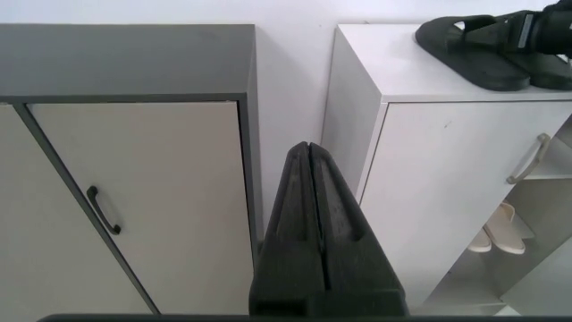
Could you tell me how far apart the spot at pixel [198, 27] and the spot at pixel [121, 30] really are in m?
0.143 m.
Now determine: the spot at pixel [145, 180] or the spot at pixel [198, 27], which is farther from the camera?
The spot at pixel [198, 27].
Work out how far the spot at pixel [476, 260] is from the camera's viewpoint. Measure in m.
0.948 m.
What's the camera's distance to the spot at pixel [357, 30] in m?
0.573 m.
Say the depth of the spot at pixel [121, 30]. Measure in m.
0.552 m.
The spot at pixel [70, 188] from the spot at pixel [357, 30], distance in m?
0.578 m.
